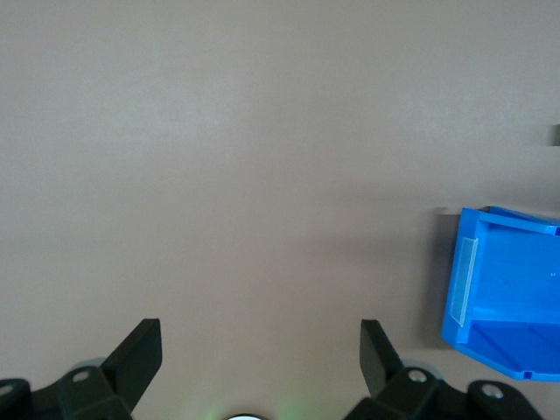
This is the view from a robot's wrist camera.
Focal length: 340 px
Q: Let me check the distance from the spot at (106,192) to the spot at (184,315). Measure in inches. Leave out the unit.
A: 10.6
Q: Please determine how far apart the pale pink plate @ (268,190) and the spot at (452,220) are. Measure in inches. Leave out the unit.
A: not found
